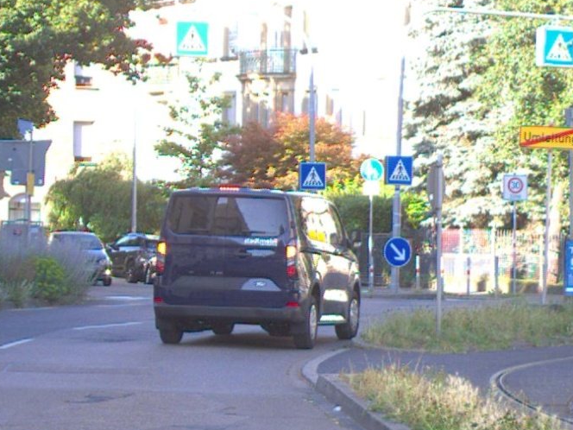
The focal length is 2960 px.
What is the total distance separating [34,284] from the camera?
165 ft

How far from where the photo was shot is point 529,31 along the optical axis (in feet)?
242

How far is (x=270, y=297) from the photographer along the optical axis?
36322 mm

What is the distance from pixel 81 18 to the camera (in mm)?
69678

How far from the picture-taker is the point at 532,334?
1607 inches

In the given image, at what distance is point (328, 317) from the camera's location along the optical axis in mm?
36581
